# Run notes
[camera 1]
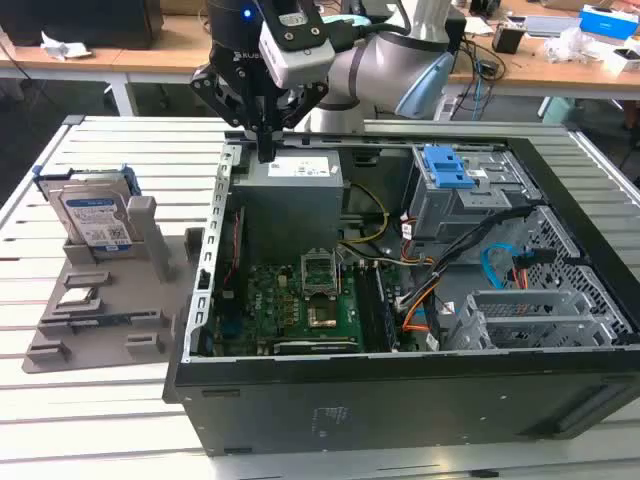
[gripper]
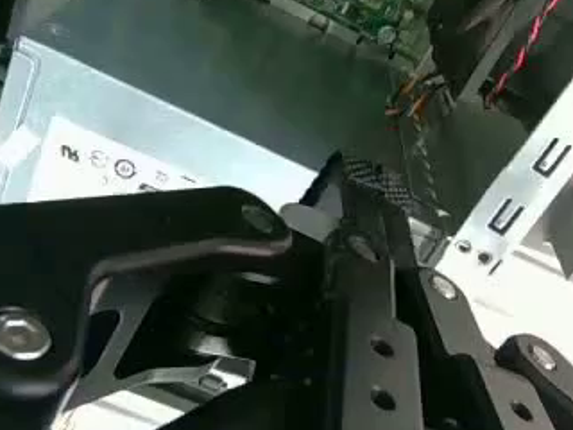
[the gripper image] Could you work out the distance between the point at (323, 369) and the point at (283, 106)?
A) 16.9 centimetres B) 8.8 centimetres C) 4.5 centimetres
A) 16.9 centimetres
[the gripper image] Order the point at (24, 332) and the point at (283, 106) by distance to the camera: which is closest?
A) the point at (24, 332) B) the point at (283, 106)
A) the point at (24, 332)
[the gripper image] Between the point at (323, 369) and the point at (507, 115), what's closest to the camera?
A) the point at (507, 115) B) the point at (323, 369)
B) the point at (323, 369)
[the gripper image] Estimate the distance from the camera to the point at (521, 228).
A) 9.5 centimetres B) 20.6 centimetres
B) 20.6 centimetres
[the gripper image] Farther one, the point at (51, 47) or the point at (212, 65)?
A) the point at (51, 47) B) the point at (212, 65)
B) the point at (212, 65)
